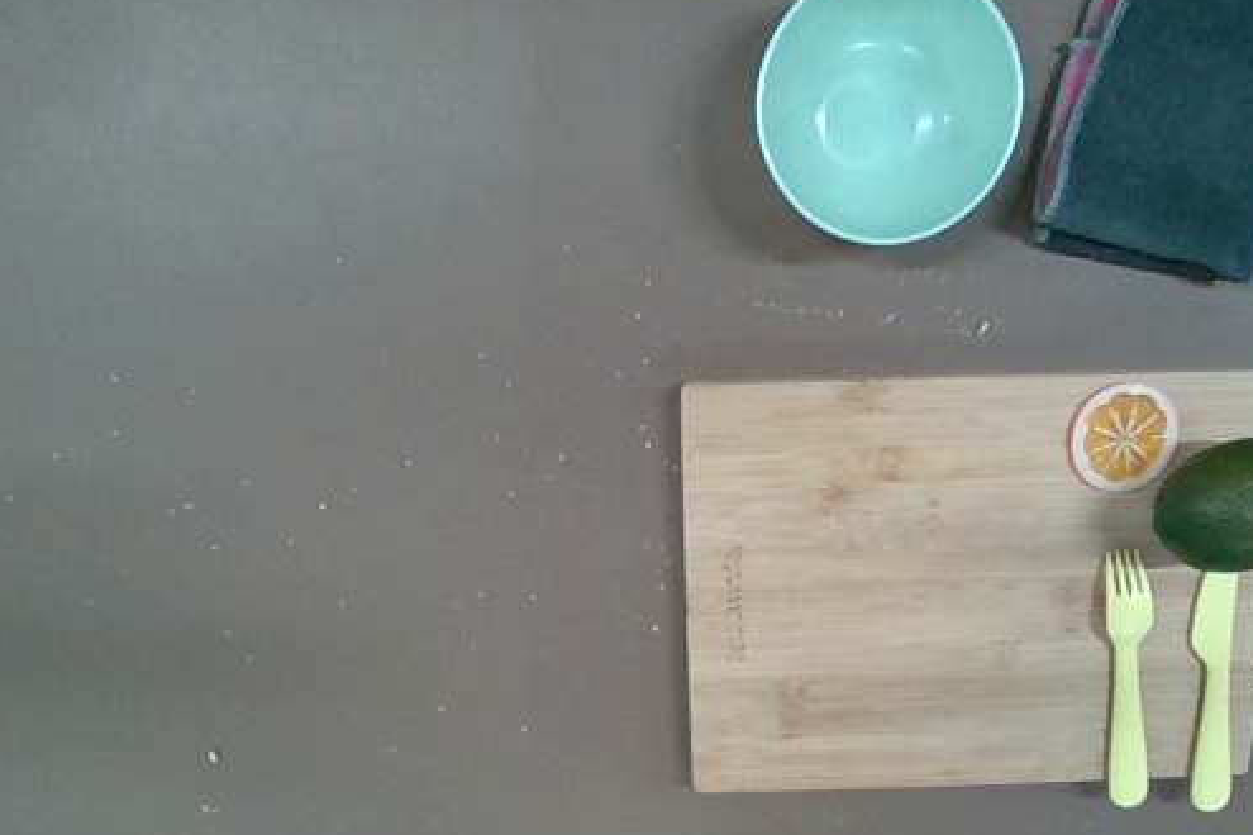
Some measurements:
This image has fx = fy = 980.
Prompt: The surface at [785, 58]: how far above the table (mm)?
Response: about 28 mm

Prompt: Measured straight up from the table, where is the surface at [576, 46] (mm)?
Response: about 0 mm

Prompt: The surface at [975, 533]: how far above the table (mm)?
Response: about 17 mm

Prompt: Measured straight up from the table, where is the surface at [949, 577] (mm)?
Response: about 17 mm

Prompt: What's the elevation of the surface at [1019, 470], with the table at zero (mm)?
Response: about 17 mm

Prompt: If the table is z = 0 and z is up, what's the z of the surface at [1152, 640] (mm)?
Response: about 18 mm

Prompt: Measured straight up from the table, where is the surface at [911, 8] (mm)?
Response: about 23 mm

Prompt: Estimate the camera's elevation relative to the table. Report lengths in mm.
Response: about 528 mm

